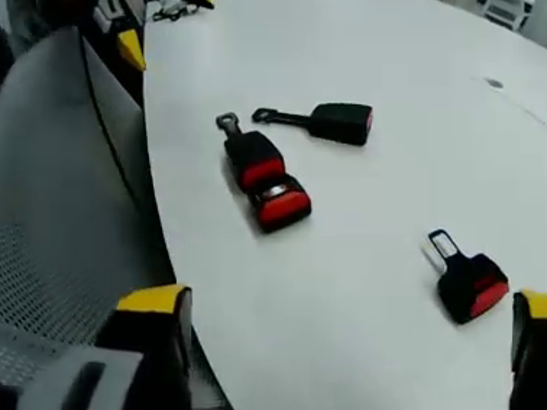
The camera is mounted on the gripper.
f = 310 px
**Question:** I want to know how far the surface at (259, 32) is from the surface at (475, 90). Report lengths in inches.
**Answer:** 20in

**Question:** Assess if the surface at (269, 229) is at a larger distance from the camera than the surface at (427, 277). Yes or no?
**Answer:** Yes

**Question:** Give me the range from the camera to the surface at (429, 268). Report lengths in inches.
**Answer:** 9in

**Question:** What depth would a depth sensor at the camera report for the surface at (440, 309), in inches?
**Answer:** 8in

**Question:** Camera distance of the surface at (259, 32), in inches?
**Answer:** 26in

